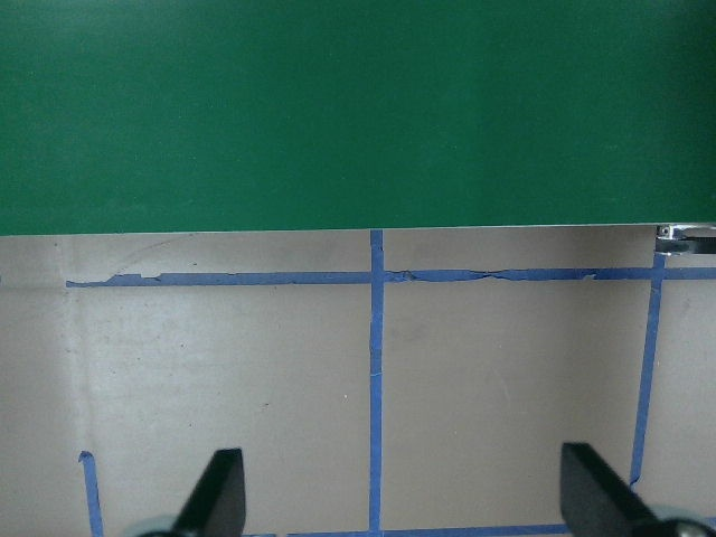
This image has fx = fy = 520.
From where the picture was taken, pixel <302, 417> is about 44.3 cm away.
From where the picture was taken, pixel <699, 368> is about 45.2 cm away.
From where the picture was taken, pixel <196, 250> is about 41.1 cm away.
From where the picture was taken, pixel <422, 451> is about 45.4 cm away.
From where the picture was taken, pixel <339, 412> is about 44.3 cm away.
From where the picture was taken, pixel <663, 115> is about 34.1 cm away.
